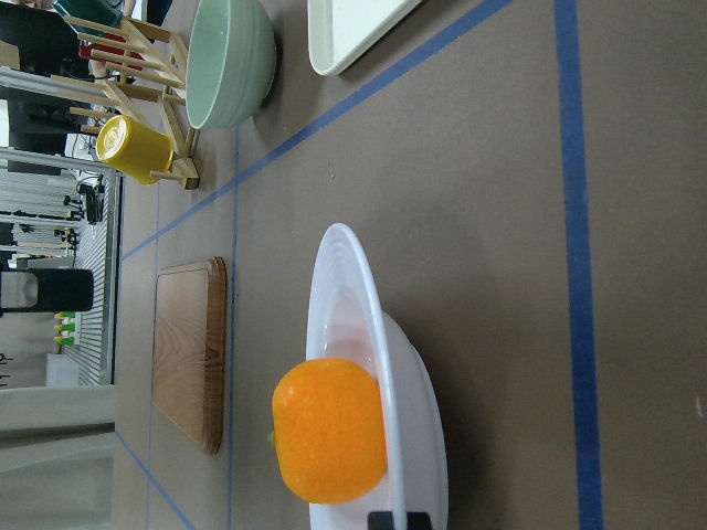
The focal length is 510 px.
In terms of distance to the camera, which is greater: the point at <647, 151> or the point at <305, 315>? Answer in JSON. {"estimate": "point at <305, 315>"}
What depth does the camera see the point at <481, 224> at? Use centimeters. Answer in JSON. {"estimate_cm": 24.0}
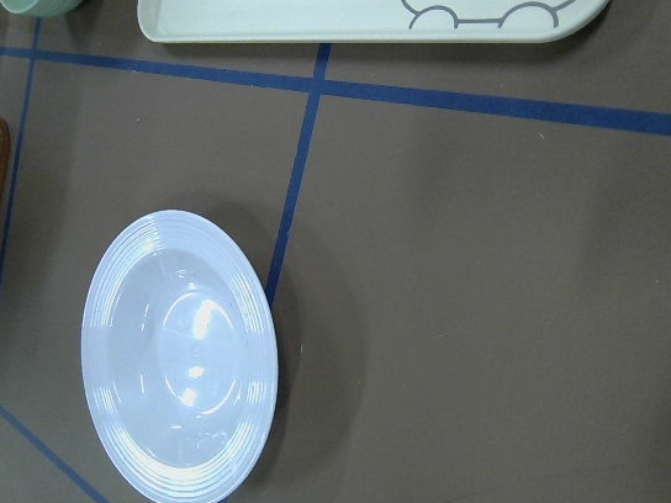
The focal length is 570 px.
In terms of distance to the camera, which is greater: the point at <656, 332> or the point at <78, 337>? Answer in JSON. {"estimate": "point at <78, 337>"}
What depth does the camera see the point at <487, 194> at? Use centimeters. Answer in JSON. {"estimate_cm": 32.2}
